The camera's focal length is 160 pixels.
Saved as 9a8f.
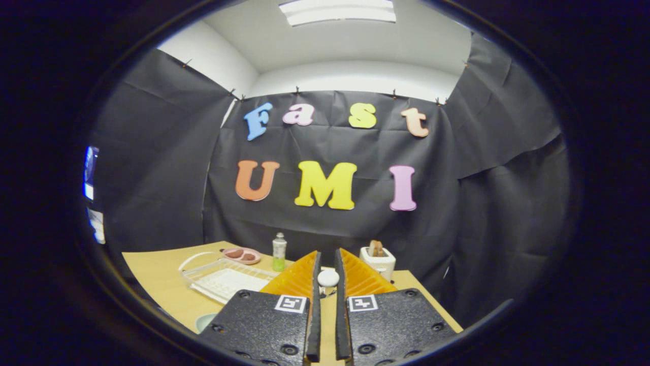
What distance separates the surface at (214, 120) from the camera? Approx. 101.8 cm.
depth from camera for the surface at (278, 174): Approx. 98.7 cm.
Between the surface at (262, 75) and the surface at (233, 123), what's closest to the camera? The surface at (233, 123).
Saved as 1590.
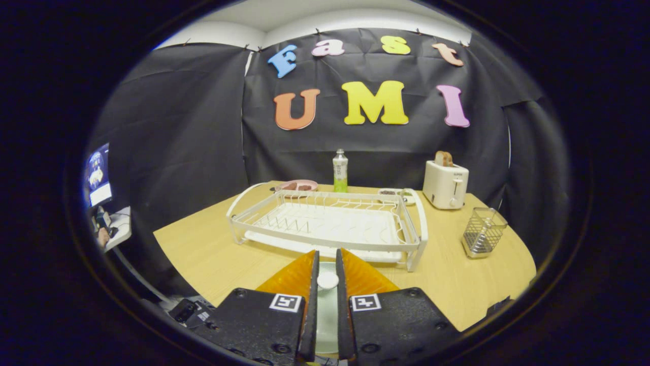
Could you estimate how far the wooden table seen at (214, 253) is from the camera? Approx. 26.0 cm.
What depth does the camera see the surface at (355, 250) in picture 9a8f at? Approx. 84.9 cm.
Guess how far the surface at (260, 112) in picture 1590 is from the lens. Approx. 92.5 cm.
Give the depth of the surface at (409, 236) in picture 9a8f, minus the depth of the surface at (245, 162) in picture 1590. -20.5 cm.
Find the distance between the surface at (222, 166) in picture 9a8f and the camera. Approx. 101.8 cm.
